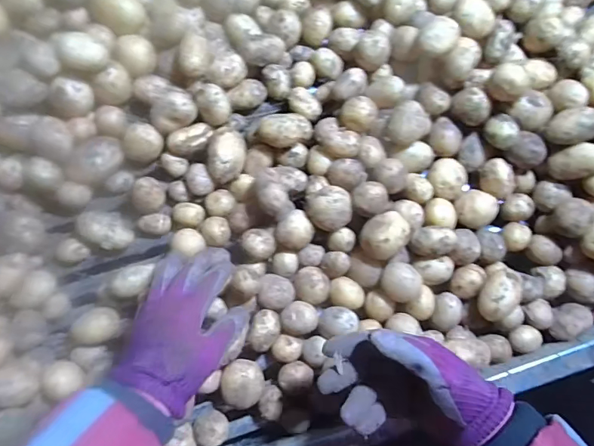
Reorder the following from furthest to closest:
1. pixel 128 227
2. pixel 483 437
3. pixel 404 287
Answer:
pixel 128 227
pixel 404 287
pixel 483 437

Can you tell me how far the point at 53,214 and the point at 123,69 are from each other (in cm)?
19.6

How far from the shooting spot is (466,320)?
0.52 m

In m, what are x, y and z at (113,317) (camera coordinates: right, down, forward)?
(-0.213, 0.110, 0.516)

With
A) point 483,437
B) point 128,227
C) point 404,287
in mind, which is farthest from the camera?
point 128,227

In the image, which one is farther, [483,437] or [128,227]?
[128,227]

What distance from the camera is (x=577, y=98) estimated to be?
18.95 inches

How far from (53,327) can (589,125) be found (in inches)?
25.22

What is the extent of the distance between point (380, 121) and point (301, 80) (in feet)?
0.37

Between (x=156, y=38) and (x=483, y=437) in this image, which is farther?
(x=156, y=38)

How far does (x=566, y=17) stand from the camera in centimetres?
54.8

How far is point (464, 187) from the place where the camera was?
55.1cm

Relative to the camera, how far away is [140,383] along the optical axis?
0.37 m

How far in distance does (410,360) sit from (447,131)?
0.927 ft

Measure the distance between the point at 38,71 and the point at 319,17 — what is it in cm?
32.4

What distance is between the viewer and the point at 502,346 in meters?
0.50

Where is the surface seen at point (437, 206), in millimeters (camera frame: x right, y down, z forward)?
(163, -19, 506)

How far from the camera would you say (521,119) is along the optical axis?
513 millimetres

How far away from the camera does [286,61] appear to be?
22.16 inches

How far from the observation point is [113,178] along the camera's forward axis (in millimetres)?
531

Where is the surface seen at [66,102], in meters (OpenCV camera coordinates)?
(-0.262, -0.137, 0.506)

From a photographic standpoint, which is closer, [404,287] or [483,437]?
[483,437]

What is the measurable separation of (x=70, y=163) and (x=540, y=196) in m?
0.55
